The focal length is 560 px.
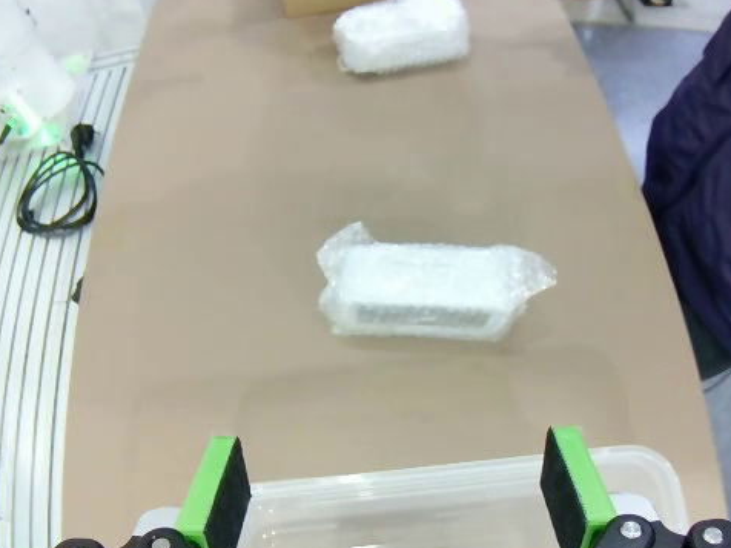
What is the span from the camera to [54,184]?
0.781 m

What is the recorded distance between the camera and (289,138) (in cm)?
60.7

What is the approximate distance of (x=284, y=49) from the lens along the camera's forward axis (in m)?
0.682

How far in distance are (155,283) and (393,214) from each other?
0.811 ft

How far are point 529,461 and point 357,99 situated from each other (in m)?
0.451

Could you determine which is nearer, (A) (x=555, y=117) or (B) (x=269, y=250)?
(B) (x=269, y=250)

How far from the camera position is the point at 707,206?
53.5 centimetres

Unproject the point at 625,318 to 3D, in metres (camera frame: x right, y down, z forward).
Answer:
(0.240, 0.040, 0.479)

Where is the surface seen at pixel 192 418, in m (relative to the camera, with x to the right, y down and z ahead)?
(-0.153, 0.126, 0.468)

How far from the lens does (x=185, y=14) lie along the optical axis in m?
0.746

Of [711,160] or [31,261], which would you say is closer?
[711,160]

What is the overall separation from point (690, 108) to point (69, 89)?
94.8 cm

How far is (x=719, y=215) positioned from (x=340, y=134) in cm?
42.7

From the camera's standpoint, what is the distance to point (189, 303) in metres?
0.521

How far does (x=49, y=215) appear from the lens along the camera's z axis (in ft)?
2.482

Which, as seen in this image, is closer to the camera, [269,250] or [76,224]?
[269,250]

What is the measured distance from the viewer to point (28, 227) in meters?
0.736
